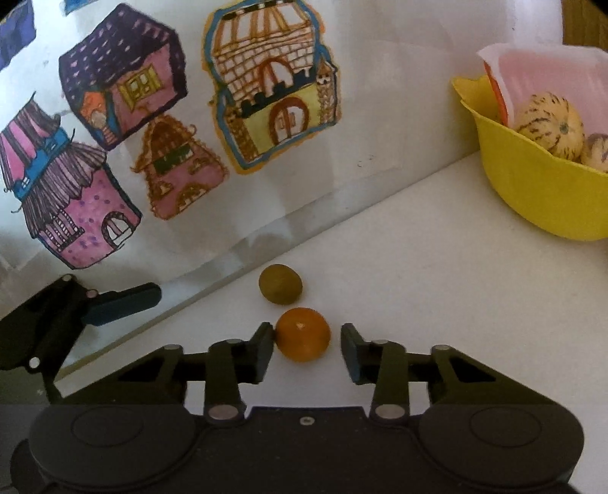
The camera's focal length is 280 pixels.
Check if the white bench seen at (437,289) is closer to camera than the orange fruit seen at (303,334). No
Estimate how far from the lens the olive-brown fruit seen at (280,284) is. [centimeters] 18.6 centimeters
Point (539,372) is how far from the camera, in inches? 4.9 inches
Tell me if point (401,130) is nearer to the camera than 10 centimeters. No
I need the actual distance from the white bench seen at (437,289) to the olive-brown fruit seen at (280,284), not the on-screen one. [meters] 0.108 meters
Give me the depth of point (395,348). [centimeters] 9.1 centimeters
